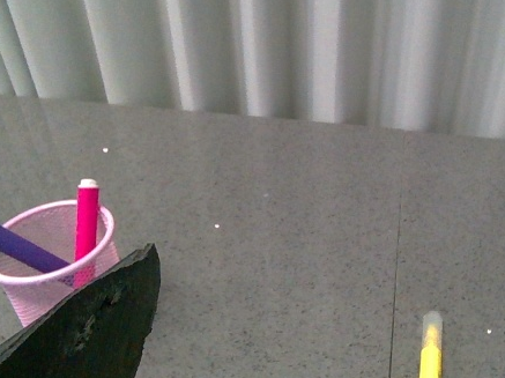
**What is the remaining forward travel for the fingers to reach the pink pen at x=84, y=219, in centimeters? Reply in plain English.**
The pink pen at x=84, y=219 lies ahead of the gripper tips, along the gripper axis, by 19.1 centimeters.

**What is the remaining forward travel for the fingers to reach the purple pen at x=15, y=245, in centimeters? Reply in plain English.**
The purple pen at x=15, y=245 lies ahead of the gripper tips, along the gripper axis, by 16.5 centimeters.

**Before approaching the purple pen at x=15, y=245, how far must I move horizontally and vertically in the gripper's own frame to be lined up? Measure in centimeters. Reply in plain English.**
Aligning the claw with the purple pen at x=15, y=245 in the end effector's frame takes 20.8 centimeters left and 13.2 centimeters down.

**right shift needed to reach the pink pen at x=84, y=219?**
No

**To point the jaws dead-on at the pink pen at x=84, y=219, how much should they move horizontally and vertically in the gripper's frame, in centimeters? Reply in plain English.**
The alignment correction needed for the pink pen at x=84, y=219 in gripper coordinates is 17.0 centimeters left and 12.8 centimeters down.

